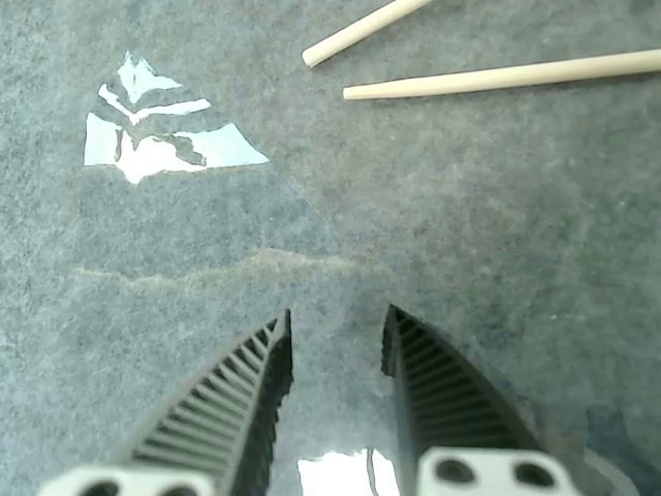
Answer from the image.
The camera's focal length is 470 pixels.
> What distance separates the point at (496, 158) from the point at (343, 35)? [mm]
69 mm
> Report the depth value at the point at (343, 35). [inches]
6.4 in
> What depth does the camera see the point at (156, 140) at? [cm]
18.5 cm
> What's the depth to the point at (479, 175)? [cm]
14.4 cm
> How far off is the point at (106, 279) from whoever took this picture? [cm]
18.0 cm
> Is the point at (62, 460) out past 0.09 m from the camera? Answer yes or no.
yes
